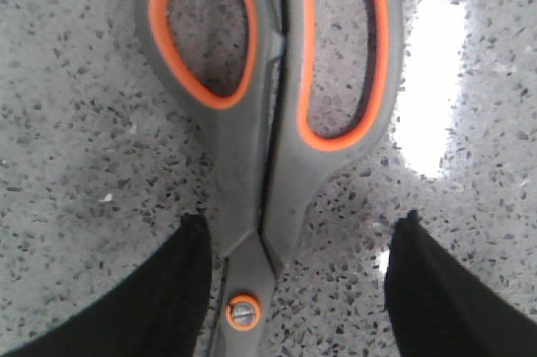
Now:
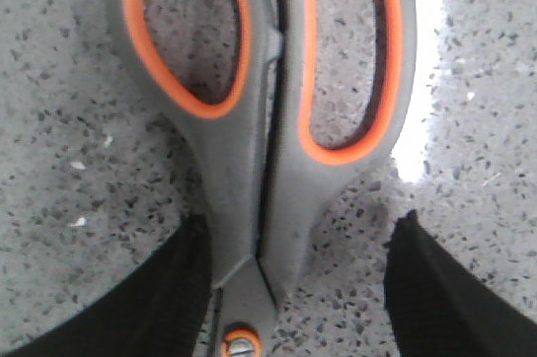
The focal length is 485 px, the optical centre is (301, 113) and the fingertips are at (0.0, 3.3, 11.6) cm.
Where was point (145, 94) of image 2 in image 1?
[166, 87]
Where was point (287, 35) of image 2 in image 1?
[289, 37]
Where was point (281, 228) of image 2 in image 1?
[281, 206]
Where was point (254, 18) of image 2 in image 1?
[259, 22]
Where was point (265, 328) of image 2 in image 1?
[265, 295]
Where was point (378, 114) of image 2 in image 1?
[367, 108]
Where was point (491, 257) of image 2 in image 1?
[470, 239]
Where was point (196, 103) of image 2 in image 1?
[210, 95]
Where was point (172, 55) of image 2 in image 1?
[189, 54]
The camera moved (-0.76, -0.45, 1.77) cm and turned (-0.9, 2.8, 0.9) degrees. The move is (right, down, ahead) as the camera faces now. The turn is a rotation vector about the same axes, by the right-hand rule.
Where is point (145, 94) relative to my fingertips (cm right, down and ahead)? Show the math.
Same point in image 1: (166, 87)
Lens distortion: small
With the camera's turn undone = (166, 87) rotated by (0.9, -2.8, -0.9) degrees = (139, 81)
Parallax in y = 81 - 94 = -13 px
Pixels from centre = 81 - 113 = -32 px
Depth = (focal length * move down - pixels from centre * move ahead) / parallax = (485 * (-0.45) - (-32) * 1.77) / (-13) = (-218.25 - (-56.64)) / (-13) = -161.61 / (-13) = 12.4 cm
Right of the camera = (x - centre x) * depth / focal length = (145 - 301) * 12.4 / 485 = -4.0 cm
Down from the camera = (y - centre y) * depth / focal length = (94 - 113) * 12.4 / 485 = -0.5 cm
Offset = (right, down, depth) - fingertips = (-4.0, -0.5, 12.4) - (0.0, 3.3, 11.6) = (-4.0, -3.8, 0.8) cm
Would the fingertips close on that exact spot? no
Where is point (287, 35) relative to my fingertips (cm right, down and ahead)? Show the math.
Same point in image 1: (289, 37)
Lens distortion: small
With the camera's turn undone = (289, 37) rotated by (0.9, -2.8, -0.9) degrees = (264, 29)
Parallax in x = 264 - 287 = -23 px
Pixels from centre = 264 - 301 = -37 px
Depth = (focal length * move right - pixels from centre * move ahead) / parallax = (485 * (-0.76) - (-37) * 1.77) / (-23) = (-368.6 - (-65.49)) / (-23) = -303.11 / (-23) = 13.2 cm
Right of the camera = (x - centre x) * depth / focal length = (287 - 301) * 13.2 / 485 = -0.4 cm
Down from the camera = (y - centre y) * depth / focal length = (35 - 113) * 13.2 / 485 = -2.1 cm
Offset = (right, down, depth) - fingertips = (-0.4, -2.1, 13.2) - (0.0, 3.3, 11.6) = (-0.4, -5.4, 1.6) cm
Would the fingertips close on that exact spot? no
